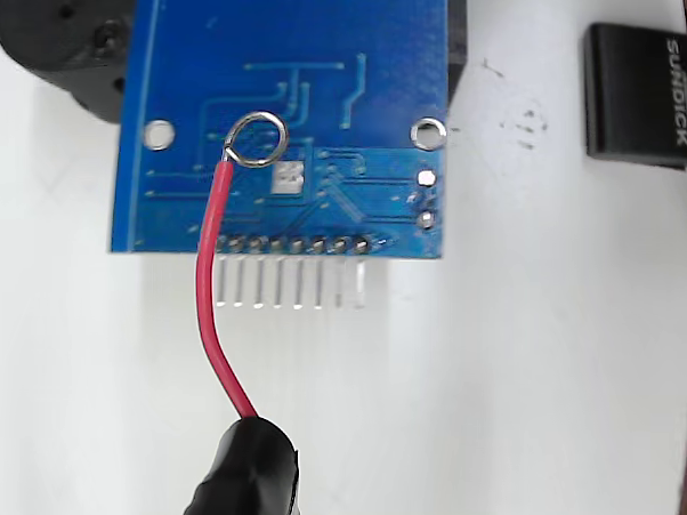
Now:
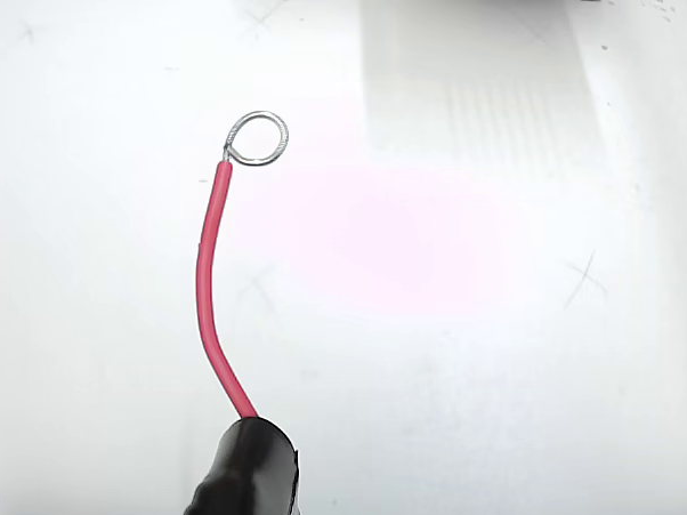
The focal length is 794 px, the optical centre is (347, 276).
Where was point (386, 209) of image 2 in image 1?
[160, 426]
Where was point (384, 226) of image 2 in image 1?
[158, 443]
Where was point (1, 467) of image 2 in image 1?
out of view
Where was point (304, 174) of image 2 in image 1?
[91, 384]
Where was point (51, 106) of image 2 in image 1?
out of view
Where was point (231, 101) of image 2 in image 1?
[29, 295]
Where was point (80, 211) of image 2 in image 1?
out of view
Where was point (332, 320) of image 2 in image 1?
out of view
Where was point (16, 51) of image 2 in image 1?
out of view
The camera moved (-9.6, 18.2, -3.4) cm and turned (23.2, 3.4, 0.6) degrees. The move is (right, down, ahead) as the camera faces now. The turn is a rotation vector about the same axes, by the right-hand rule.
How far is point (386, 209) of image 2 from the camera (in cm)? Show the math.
Same point in image 1: (160, 426)
Lens distortion: too large to triangulate
Depth by eye ≈ 26.3 cm
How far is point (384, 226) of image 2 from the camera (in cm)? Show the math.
Same point in image 1: (158, 443)
Lens distortion: too large to triangulate
Depth by eye ≈ 26.1 cm
